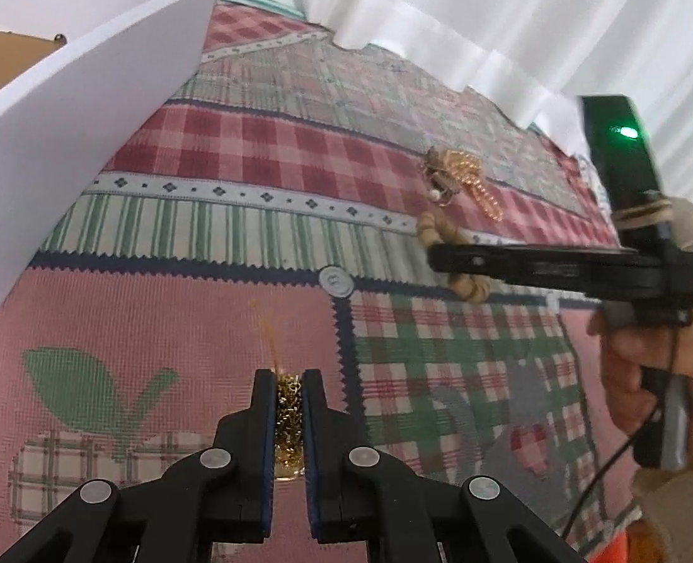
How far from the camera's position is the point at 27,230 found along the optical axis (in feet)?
0.48

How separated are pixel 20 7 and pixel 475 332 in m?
0.54

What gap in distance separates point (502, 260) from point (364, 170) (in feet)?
0.60

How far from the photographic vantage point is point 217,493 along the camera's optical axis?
0.07 meters

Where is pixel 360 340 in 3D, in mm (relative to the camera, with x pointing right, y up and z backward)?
(9, -36, -234)

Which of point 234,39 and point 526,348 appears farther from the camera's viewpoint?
point 234,39

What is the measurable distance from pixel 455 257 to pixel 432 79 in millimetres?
432

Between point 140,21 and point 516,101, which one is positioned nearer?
point 140,21

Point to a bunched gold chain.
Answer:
[288,426]

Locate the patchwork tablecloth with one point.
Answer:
(175, 331)

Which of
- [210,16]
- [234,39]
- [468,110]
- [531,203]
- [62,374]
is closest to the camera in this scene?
[62,374]

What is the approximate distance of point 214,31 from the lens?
14.49 inches

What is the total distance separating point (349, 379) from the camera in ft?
0.71

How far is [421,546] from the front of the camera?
53 millimetres

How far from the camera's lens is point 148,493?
6.2cm

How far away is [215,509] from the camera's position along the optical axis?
0.205 feet

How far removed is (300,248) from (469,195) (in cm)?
22.3

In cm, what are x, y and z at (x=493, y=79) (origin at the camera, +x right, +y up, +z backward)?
(27.6, 35.3, -59.4)

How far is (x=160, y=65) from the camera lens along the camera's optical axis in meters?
0.23
